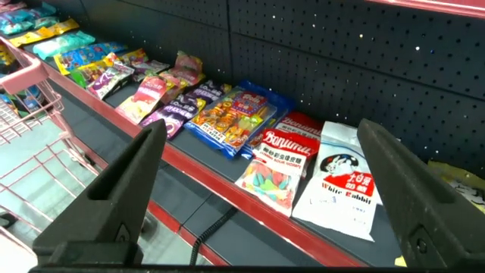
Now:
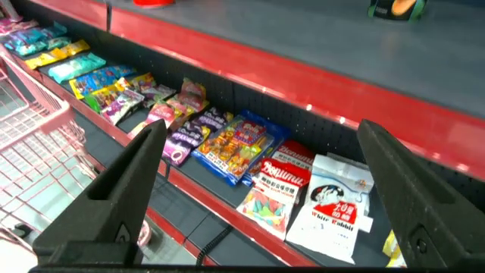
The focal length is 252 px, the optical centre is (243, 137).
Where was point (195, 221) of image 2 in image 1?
[192, 207]
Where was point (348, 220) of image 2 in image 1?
[364, 192]
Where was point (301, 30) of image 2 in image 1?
out of view
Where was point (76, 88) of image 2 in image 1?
[61, 63]
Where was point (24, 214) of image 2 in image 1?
[7, 202]
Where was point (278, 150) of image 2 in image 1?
[281, 122]
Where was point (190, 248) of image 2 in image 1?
[185, 236]
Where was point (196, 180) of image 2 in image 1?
[189, 154]
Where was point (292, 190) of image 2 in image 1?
[299, 160]
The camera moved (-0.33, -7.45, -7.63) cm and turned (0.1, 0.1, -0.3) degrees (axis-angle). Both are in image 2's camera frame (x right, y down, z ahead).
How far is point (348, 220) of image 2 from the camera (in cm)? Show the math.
In image 1: (364, 192)
Lens distortion: small
Without the rotation = (364, 192) rotated by (-0.1, -0.1, 0.3) degrees = (363, 193)
Disparity in y = 193 - 220 = -27 px
Pixels from centre = 193 - 137 = 56 px
Depth = (focal length * move down - pixels from centre * move ahead) / disparity = (252 * (-7.45) - 56 * (-7.63)) / (-27) = (-1877.4 - (-427.28)) / (-27) = -1450.12 / (-27) = 53.7 cm
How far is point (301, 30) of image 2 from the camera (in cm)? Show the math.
In image 1: out of view, so can't triangulate
Depth by eye ~ 32.6 cm
